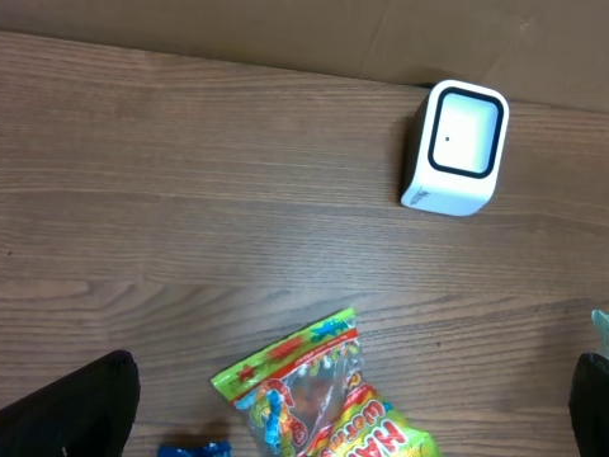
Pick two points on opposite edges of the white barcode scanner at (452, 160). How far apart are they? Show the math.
True size ≈ 13.6 cm
Edges: (442, 212), (468, 83)
Apparent size = √((468 − 442)² + (212 − 83)²) = 132 px
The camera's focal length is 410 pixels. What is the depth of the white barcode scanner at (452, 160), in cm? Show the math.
Distance = focal length × true size / apparent size = 410 × 13.6 / 132 = 42.2 cm
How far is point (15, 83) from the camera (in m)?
0.411
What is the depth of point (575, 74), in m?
0.489
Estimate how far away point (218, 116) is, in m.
0.447
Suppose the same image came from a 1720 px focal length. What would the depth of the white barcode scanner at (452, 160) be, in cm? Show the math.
Distance = focal length × true size / apparent size = 1720 × 13.6 / 132 = 177.2 cm
